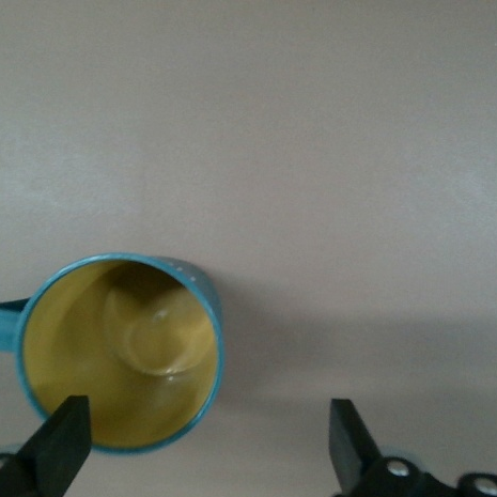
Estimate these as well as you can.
- Taking horizontal pixel position as a number rising toward the right, does the handle score lower than the cup?
- yes
- If the image's left-right axis were reversed, which side of the handle would the cup be on: right or left?
- left
